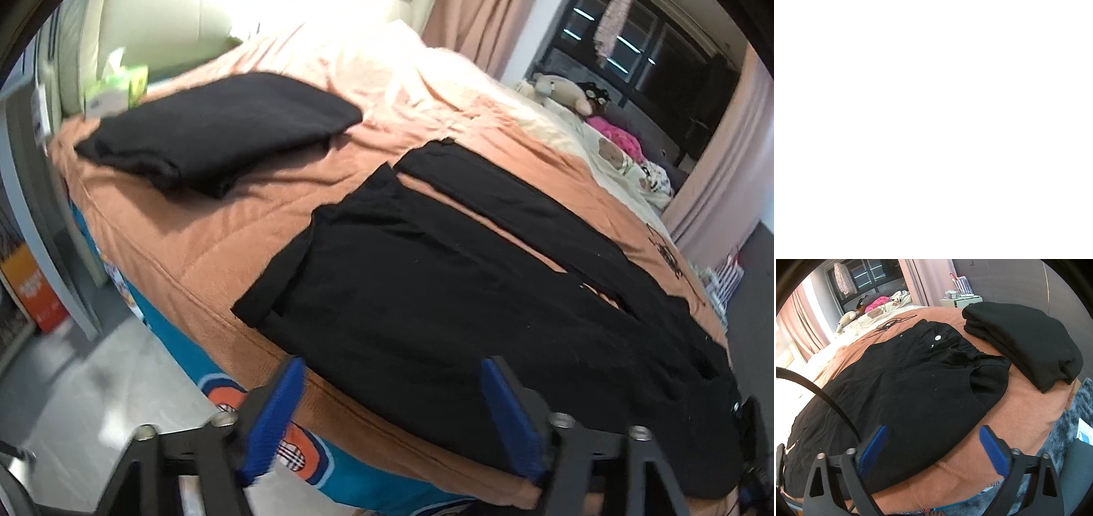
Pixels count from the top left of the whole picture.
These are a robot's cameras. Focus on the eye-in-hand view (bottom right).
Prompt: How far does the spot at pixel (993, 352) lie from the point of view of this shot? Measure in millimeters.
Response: About 278mm.

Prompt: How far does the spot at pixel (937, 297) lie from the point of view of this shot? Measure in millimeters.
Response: About 1191mm.

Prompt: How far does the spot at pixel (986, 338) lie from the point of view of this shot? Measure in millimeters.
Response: About 296mm.

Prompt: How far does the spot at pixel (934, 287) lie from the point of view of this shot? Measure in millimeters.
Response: About 1088mm.

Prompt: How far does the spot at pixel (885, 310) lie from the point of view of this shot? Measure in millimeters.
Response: About 1245mm.

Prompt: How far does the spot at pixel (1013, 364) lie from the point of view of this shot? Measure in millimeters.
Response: About 244mm.

